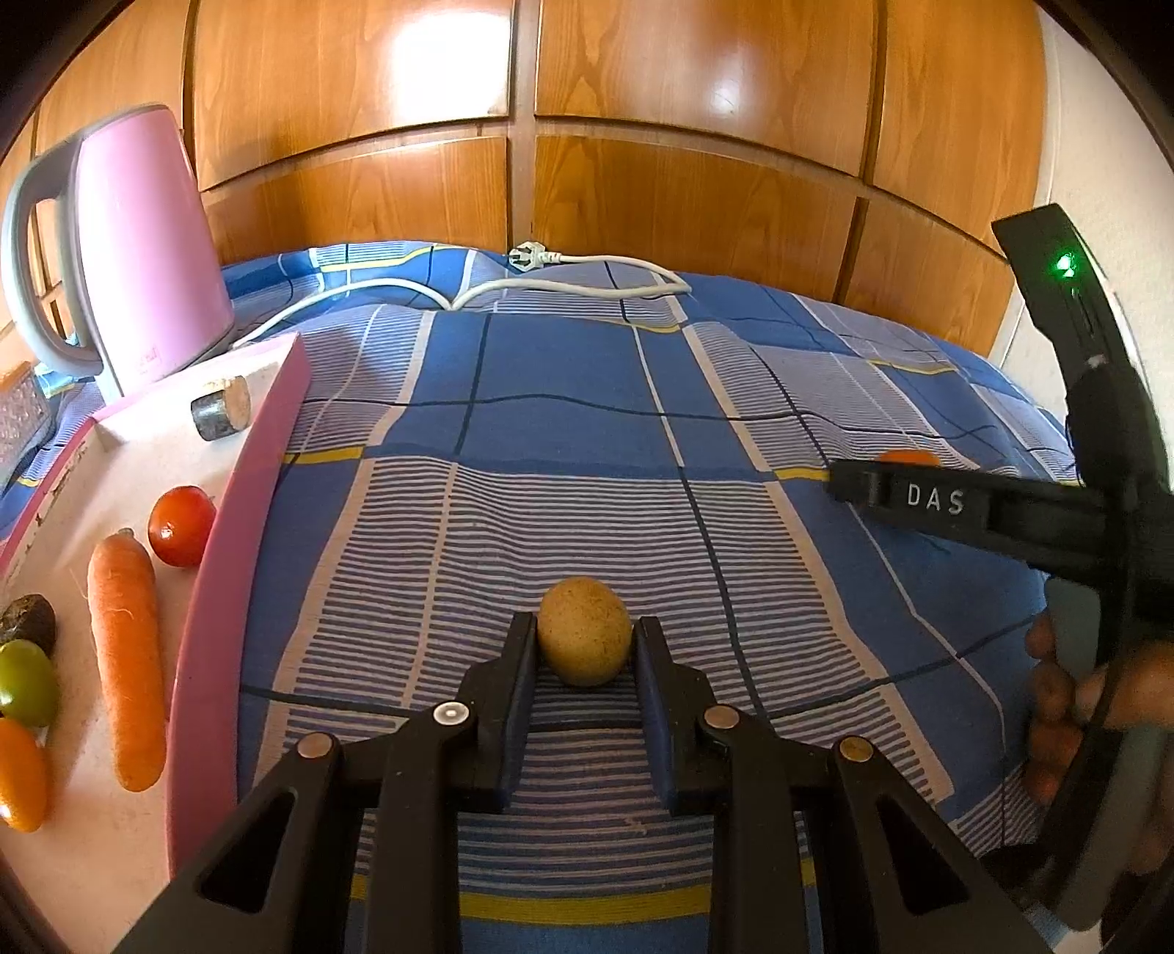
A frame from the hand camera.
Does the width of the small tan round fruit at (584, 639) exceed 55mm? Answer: no
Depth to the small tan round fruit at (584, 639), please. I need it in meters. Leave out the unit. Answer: 0.104
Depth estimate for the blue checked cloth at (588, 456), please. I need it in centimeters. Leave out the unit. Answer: 19.0
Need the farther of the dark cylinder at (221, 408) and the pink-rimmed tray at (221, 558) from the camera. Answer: dark cylinder
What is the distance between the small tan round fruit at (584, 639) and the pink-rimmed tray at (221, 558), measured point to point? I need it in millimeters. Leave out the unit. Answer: 106
